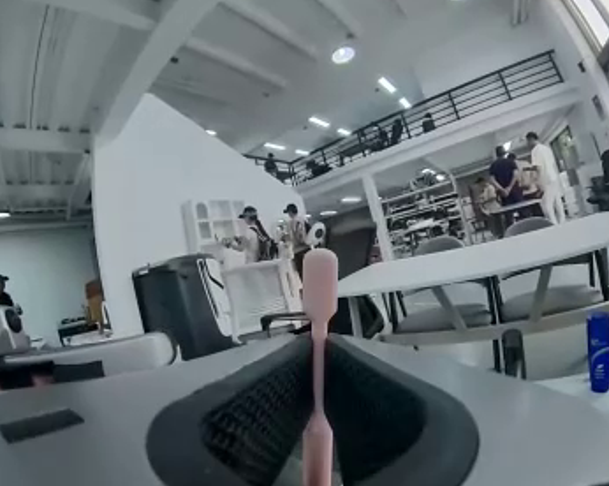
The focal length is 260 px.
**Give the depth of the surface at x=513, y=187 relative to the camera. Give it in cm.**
The camera is 316.8 cm from the surface at x=513, y=187.

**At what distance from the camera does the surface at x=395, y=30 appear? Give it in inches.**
179.7 in.

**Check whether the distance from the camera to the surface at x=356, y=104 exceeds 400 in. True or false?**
False.

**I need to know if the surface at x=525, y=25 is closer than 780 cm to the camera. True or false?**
True.

